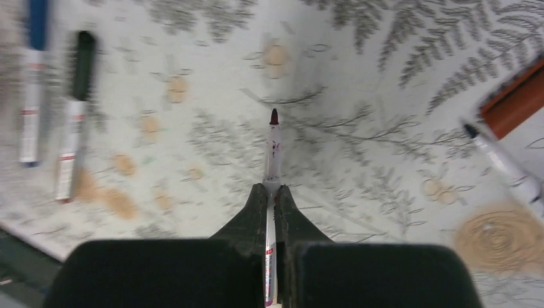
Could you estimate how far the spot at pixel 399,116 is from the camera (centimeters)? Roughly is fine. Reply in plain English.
The z-distance from the camera to the spot at pixel 399,116 is 13cm.
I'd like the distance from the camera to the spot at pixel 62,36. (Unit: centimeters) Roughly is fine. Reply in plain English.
Measured from the camera, the spot at pixel 62,36 is 17cm away.
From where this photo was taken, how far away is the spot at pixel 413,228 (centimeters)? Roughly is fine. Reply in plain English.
From where the picture was taken, the spot at pixel 413,228 is about 16cm away.
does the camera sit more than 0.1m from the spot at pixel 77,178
yes
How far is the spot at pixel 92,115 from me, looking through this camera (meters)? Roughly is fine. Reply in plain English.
In camera coordinates, the spot at pixel 92,115 has a depth of 0.19m.
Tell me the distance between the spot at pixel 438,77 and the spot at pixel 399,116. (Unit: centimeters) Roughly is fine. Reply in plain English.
The real-world distance between the spot at pixel 438,77 and the spot at pixel 399,116 is approximately 2cm.
